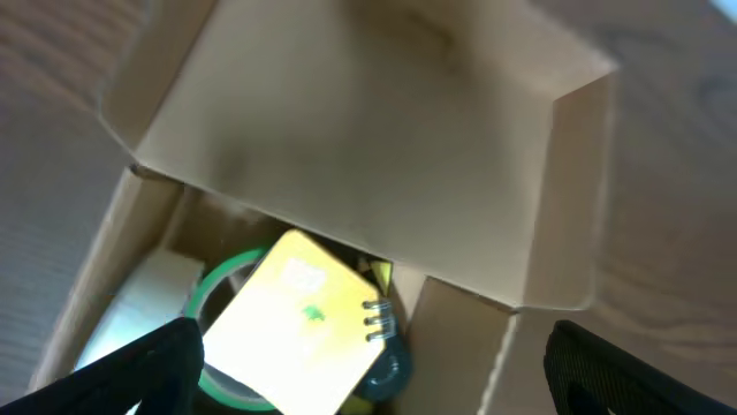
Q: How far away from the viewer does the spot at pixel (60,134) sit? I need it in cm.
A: about 21.2 centimetres
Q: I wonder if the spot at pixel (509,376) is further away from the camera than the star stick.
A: not in frame
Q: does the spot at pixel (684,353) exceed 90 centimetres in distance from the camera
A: no
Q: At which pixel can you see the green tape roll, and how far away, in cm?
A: (219,288), 19.8 centimetres
